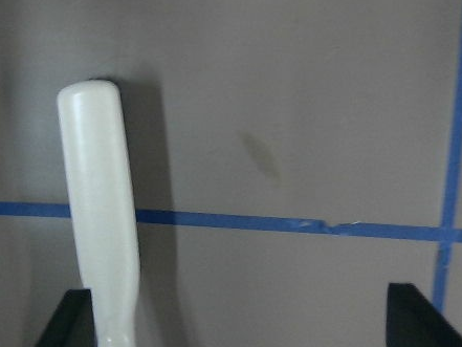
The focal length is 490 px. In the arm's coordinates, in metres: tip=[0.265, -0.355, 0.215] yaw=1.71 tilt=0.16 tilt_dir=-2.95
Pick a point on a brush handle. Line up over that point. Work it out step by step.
Brush handle: at (89, 105)
Spot straight below the gripper: (219, 207)
Gap right in the image: about -0.087 m
Gap up in the image: about 0.079 m
Image right, in the arm's axes = (cos(yaw), sin(yaw)) = (cos(1.71), sin(1.71)) = (-0.139, 0.990)
Image up, in the arm's axes = (-sin(yaw), cos(yaw)) = (-0.990, -0.139)
Move = gap right * image right + gap up * image up = -0.087 * (-0.139, 0.990) + 0.079 * (-0.990, -0.139) = (-0.066, -0.097) m
Target = tip + move = (0.265, -0.355) + (-0.066, -0.097) = (0.199, -0.452) m
Distance to move = sqrt((-0.066)^2 + (-0.097)^2) = 0.117 m
Lined up to begin with (within 0.02 m)? 0.117 >= 0.02, so no
